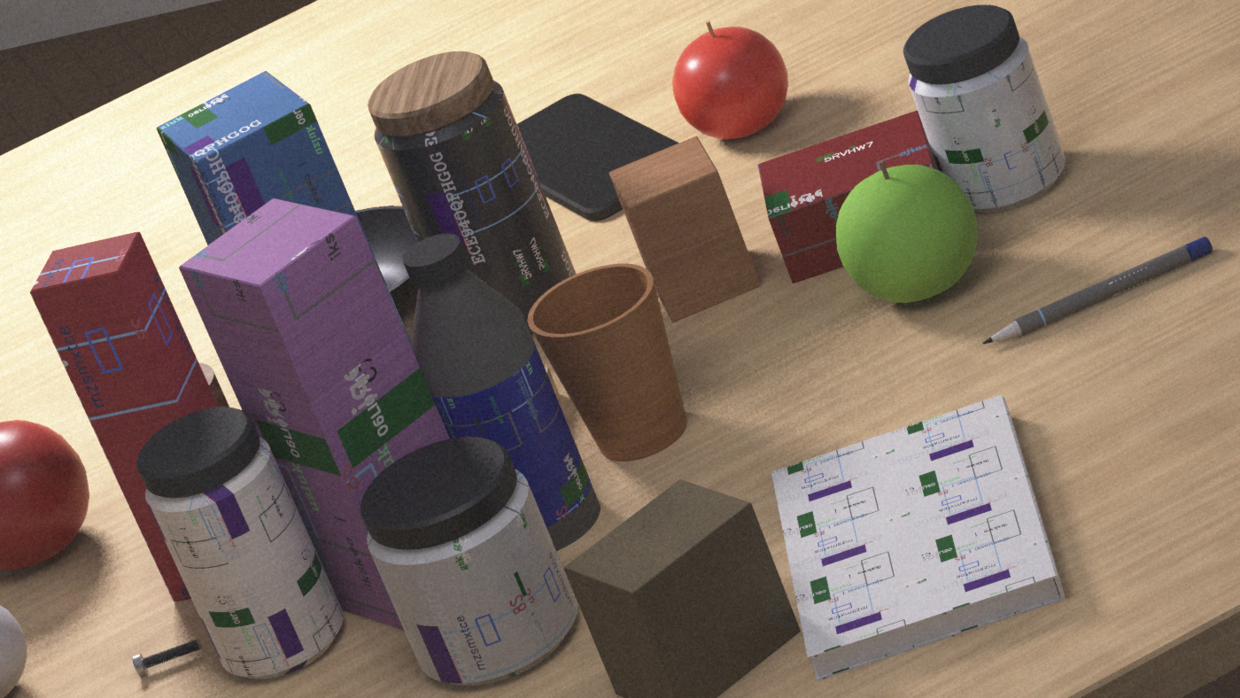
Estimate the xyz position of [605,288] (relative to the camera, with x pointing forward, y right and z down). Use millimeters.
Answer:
(2303, -8, -31)

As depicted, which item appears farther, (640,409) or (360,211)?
(360,211)

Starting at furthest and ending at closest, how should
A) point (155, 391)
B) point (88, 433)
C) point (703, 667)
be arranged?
point (88, 433) > point (155, 391) > point (703, 667)

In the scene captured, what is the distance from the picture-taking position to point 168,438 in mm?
2202

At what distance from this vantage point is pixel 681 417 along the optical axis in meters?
2.297

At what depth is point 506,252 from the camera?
242.1cm

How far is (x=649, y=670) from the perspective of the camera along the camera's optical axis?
206.3 centimetres

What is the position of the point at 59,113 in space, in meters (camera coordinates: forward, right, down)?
(5.014, -0.631, -0.265)

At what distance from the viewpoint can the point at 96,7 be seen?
5.183 m

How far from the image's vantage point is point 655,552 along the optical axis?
2.054 meters

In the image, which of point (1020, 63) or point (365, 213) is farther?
point (365, 213)

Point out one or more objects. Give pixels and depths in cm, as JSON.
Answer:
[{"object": "block", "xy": [685, 228], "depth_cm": 238.5}, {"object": "box", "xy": [317, 373], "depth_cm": 215.5}]

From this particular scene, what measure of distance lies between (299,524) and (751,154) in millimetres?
457

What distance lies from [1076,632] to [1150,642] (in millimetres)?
41

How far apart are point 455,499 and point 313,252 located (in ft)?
0.457

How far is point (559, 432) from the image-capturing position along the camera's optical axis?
222.6 cm

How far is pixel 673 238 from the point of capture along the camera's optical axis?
2.386m

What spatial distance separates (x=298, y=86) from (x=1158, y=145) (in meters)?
0.682
